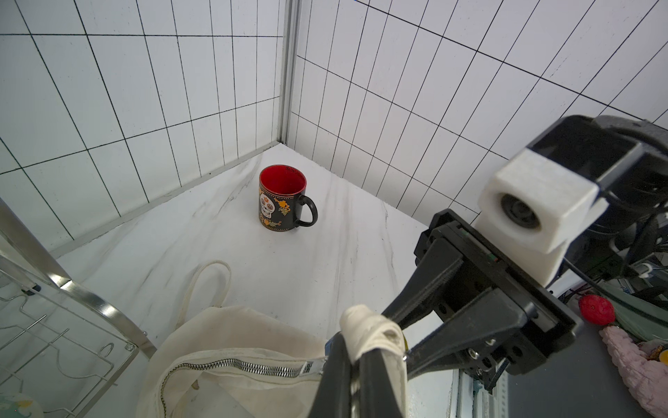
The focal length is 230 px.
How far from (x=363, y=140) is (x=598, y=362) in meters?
0.776

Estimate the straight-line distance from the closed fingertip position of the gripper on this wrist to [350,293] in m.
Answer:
0.419

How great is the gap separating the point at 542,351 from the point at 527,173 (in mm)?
105

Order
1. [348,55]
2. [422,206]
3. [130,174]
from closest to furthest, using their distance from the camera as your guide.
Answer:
[130,174] → [348,55] → [422,206]

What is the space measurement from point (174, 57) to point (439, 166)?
2.137 ft

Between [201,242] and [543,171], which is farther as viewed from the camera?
[201,242]

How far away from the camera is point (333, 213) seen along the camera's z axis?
64.9 centimetres

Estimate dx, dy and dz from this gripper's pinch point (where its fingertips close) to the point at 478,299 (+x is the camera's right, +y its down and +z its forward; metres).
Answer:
(0.076, -0.002, 0.040)

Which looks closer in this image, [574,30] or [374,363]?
[374,363]

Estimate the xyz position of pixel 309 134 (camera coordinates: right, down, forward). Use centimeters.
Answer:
(-12.2, -24.1, 79.4)

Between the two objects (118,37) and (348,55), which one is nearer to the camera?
(118,37)

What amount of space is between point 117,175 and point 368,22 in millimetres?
626

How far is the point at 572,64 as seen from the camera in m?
0.465

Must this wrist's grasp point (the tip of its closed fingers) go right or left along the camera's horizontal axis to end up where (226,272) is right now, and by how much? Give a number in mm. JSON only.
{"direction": "left", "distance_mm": 231}

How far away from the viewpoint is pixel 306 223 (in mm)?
543

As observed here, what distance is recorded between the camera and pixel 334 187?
734 millimetres

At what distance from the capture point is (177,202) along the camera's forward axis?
526 mm

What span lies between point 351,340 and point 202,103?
0.619 metres

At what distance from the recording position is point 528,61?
1.602ft

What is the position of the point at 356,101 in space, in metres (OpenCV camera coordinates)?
(0.030, -0.294, 0.679)

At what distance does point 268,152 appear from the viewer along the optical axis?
2.501 feet

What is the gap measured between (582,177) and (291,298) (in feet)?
1.479

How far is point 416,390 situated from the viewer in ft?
1.330

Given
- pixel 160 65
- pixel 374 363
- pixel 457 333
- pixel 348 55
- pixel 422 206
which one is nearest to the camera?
pixel 374 363

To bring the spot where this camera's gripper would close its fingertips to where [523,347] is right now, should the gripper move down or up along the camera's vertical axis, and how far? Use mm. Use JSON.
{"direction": "down", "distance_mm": 26}

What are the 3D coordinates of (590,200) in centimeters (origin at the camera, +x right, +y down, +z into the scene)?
(8.8, -0.3, 8.4)

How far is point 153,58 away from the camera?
1.344 feet
